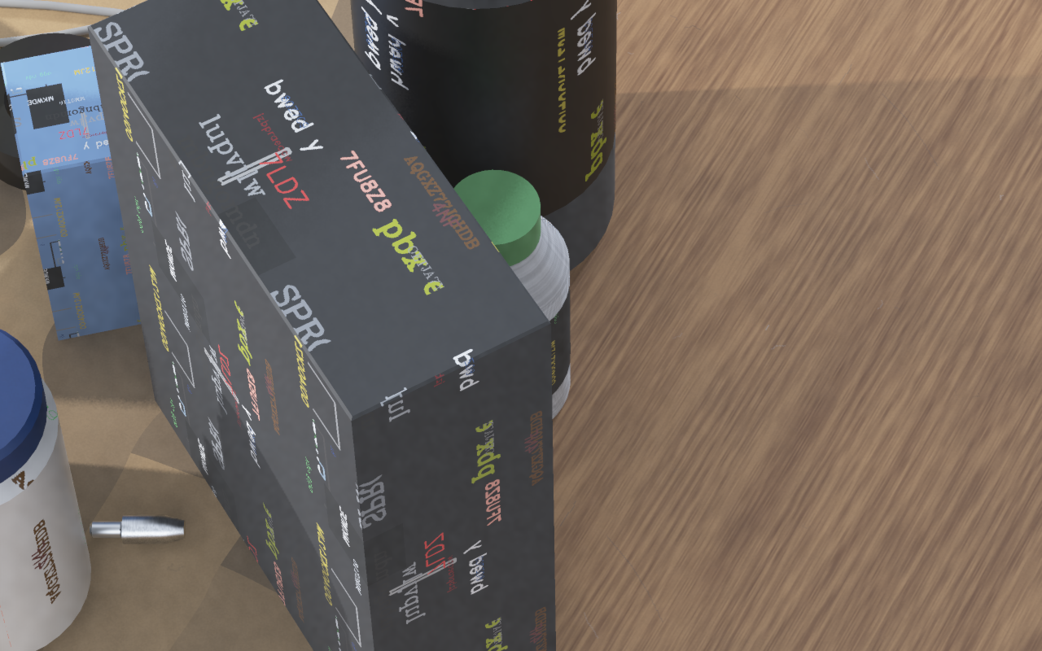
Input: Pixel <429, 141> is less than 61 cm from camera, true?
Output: No.
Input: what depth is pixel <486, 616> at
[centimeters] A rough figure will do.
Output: 110 cm.
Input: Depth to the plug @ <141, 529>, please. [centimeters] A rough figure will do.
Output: 118 cm.
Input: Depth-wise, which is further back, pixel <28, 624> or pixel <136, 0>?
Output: Pixel <136, 0>.
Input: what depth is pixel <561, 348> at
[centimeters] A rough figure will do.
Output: 119 cm.
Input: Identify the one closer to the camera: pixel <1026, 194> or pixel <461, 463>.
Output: Pixel <461, 463>.
